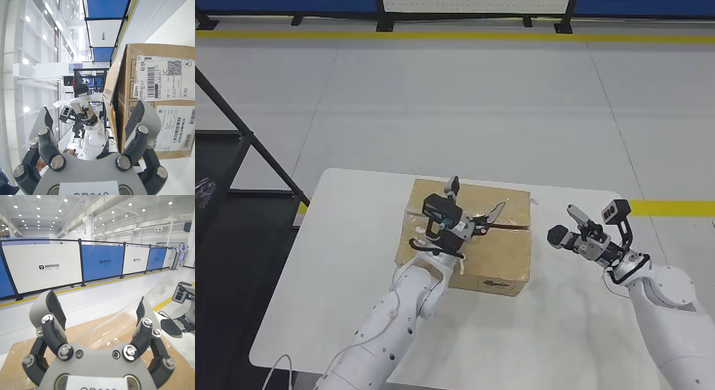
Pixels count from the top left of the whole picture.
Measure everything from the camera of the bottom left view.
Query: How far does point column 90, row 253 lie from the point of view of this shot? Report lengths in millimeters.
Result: 2272 mm.
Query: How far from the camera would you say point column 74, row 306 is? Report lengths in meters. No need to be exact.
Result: 1.63 m.
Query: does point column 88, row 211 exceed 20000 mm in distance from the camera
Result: Nope.
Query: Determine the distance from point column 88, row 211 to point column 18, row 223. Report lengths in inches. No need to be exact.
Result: 263 in.
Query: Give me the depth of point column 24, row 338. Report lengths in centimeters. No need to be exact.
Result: 103 cm.
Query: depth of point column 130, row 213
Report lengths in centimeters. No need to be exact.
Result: 762 cm.
